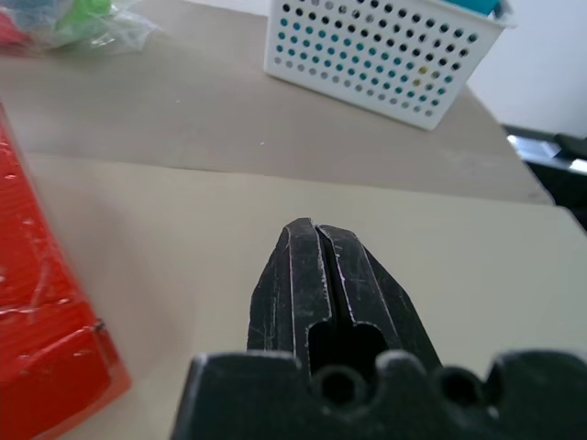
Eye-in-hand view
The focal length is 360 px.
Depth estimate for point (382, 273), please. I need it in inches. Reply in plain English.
About 2.9 inches.

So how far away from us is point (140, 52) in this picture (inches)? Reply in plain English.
About 13.1 inches from the camera.

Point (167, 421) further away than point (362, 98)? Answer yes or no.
No

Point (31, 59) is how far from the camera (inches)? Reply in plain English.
Its depth is about 11.2 inches.

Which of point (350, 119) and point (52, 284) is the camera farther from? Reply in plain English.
Point (350, 119) is more distant.

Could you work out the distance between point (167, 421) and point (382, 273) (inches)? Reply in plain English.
It's about 4.5 inches.

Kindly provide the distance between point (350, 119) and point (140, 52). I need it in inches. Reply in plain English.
They're about 8.0 inches apart.

